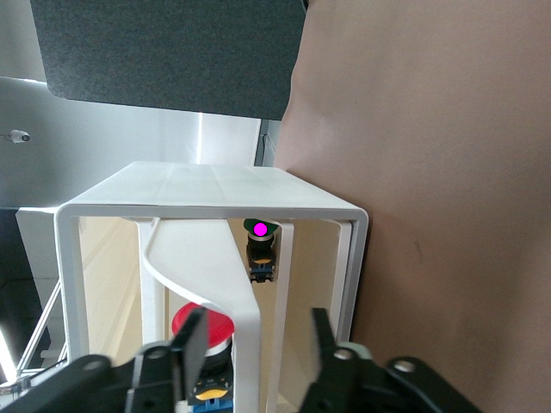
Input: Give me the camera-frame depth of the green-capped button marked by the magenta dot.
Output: It's 0.36 m away.
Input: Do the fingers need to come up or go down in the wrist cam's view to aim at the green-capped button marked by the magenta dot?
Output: Up in the wrist-cam view.
